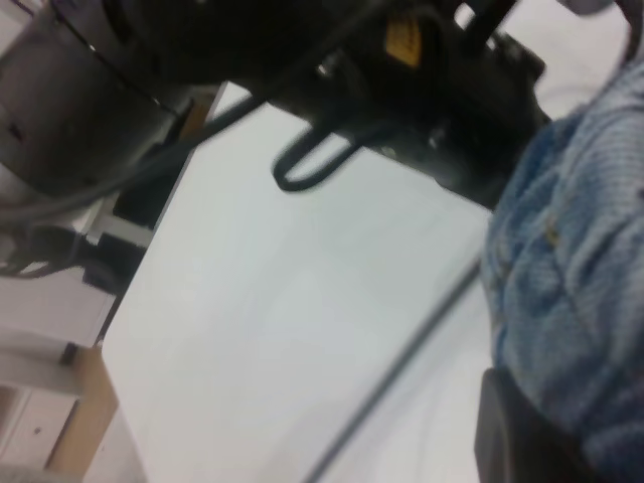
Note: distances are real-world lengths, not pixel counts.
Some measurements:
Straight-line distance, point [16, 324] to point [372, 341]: 2781 mm.
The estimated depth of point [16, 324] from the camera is 2845 mm.
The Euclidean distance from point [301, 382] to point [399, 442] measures 126 mm.
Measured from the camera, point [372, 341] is 474 mm away.
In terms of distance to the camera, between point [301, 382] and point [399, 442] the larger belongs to point [301, 382].
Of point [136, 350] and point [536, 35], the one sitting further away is point [136, 350].
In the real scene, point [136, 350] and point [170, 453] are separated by 205 mm, point to point.
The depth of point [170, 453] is 661 mm.
